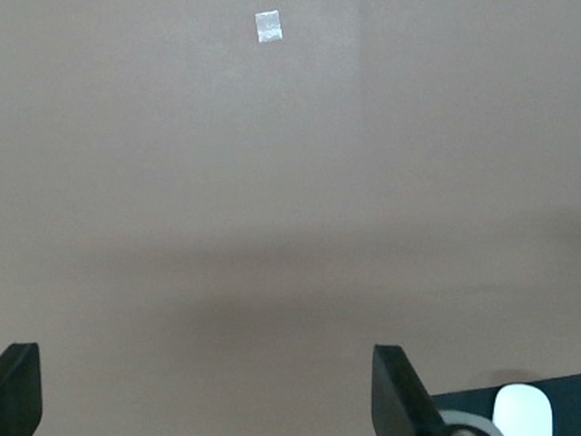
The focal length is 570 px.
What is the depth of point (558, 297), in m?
0.572
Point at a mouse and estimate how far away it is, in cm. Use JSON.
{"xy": [523, 419], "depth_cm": 56.9}
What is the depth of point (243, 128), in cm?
58.3
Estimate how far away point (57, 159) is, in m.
0.595
